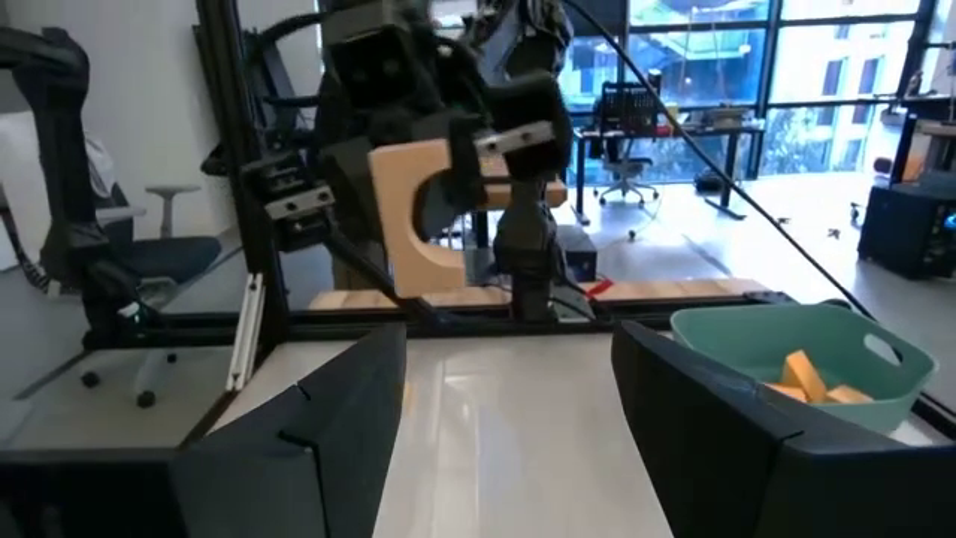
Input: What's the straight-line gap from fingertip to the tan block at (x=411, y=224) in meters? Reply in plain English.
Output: roughly 0.113 meters
